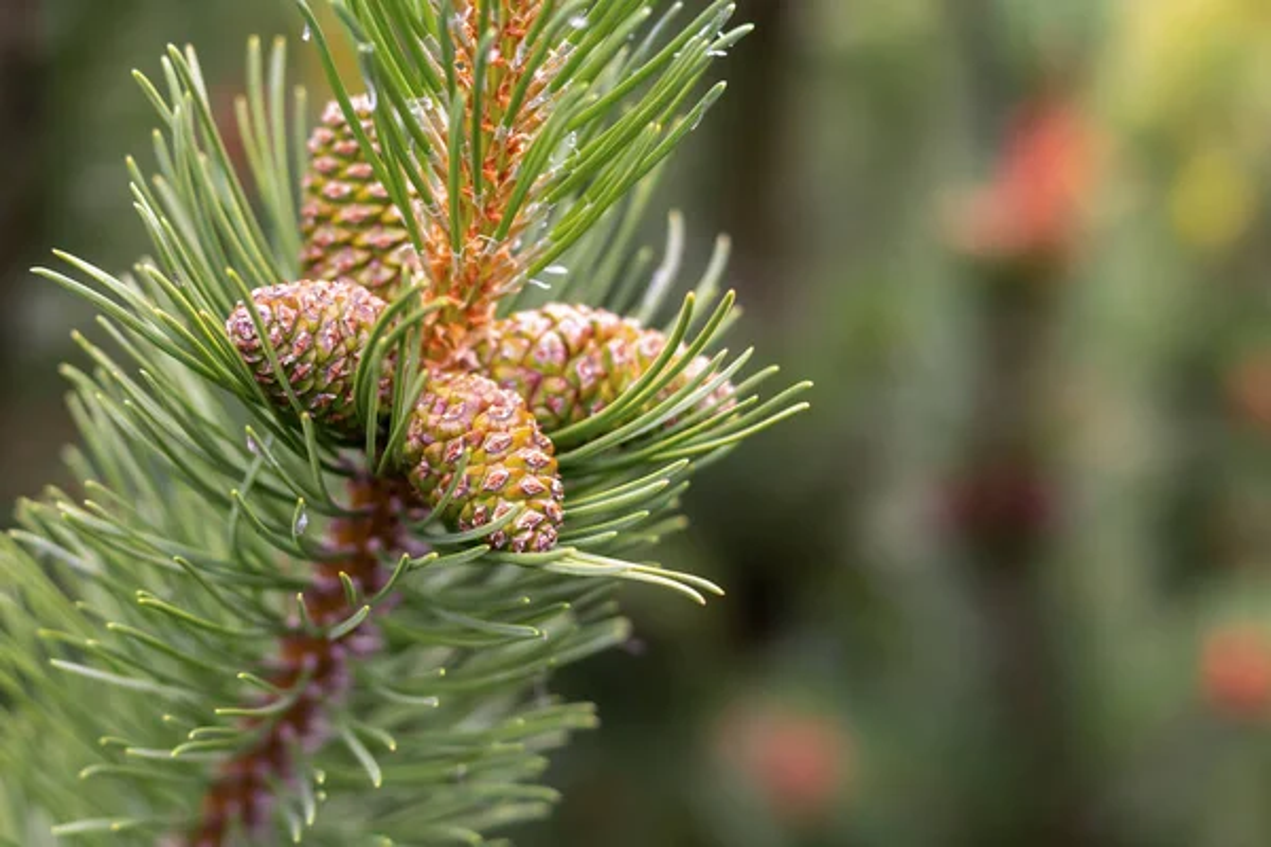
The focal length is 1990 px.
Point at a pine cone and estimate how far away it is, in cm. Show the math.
Pixel: (577, 361)
Edges: (471, 350), (731, 386)
Span in the image = √((731 - 471)² + (386 - 350)²) = 262 px
True span ≈ 4.0 cm
Distance from the camera = focal length · true span / span in the image = 1990 · 4.0 / 262 = 30.4 cm
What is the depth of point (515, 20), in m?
0.287
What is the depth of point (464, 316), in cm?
30.3
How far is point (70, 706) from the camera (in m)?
0.322
